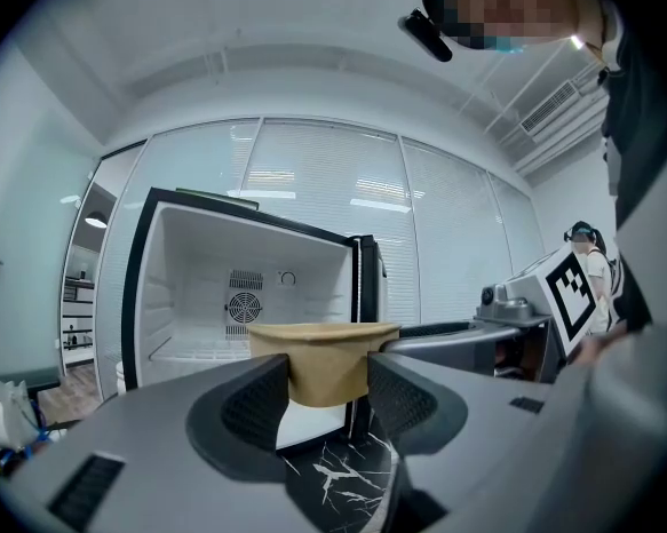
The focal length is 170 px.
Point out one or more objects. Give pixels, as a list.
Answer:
- slab (332, 483)

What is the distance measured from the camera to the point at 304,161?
3.337 feet

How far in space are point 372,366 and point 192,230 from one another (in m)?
0.346

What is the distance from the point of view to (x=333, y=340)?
90mm

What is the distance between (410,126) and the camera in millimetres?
1245

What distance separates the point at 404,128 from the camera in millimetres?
1222

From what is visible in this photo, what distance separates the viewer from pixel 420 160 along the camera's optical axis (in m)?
1.185

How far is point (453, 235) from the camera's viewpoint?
3.588 ft

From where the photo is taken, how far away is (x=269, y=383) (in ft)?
0.222

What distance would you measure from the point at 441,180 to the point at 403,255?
0.799 m

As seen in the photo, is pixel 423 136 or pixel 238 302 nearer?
pixel 238 302

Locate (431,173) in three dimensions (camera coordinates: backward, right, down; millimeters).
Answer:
(-1181, 780, -738)

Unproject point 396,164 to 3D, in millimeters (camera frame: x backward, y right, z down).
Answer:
(-1130, 464, -749)

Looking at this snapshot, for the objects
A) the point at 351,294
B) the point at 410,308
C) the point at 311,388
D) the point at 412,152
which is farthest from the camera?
the point at 412,152

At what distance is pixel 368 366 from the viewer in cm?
9.4

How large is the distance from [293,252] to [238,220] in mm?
160

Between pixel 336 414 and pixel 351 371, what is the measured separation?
372mm

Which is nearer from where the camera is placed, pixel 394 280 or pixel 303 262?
pixel 303 262
